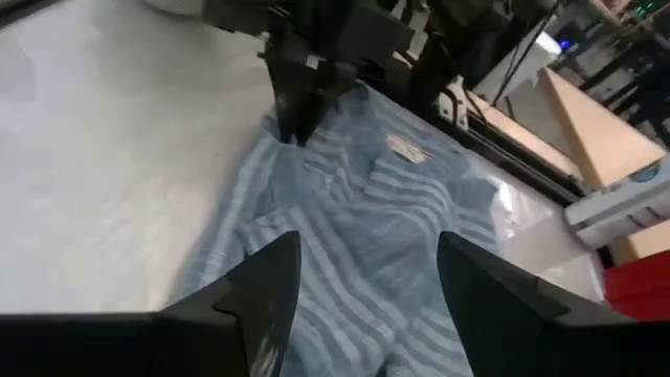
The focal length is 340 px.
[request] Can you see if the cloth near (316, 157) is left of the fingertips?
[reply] Yes.
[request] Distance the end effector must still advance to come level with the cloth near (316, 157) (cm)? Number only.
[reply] 20.0
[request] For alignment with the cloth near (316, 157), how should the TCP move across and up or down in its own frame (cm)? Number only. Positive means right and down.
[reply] [-2.9, 2.4]
